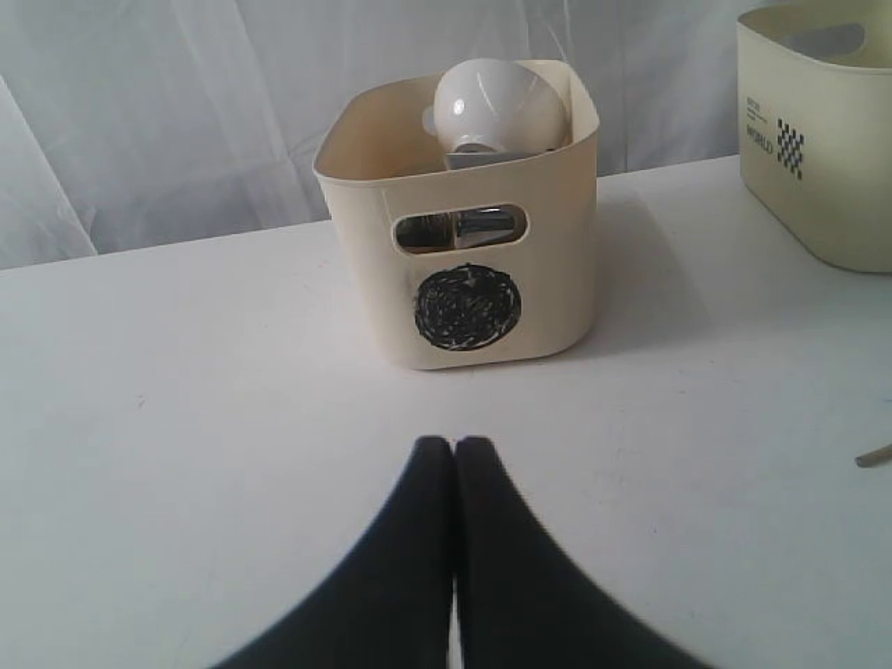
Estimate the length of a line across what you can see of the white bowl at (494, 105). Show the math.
Real span ≈ 10.2 cm
Edges: (434, 104), (563, 106)
Span in pixels = √((563 − 434)² + (106 − 104)²) = 129 px
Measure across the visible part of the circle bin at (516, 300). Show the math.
Real span ≈ 15.5 cm
Edges: (341, 238), (595, 199)
Span in pixels = √((595 − 341)² + (238 − 199)²) = 257 px
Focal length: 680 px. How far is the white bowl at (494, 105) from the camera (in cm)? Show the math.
Depth = focal length × real span / span in pixels = 680 × 10.2 / 129 = 53.8 cm
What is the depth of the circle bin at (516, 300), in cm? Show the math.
Depth = focal length × real span / span in pixels = 680 × 15.5 / 257 = 41.0 cm
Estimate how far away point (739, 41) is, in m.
0.565
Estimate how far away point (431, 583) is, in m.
0.074
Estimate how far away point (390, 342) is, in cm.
45.6
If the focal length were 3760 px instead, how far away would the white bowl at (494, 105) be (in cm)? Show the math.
Depth = focal length × real span / span in pixels = 3760 × 10.2 / 129 = 297.3 cm
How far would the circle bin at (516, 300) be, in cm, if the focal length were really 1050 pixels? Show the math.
Depth = focal length × real span / span in pixels = 1050 × 15.5 / 257 = 63.3 cm
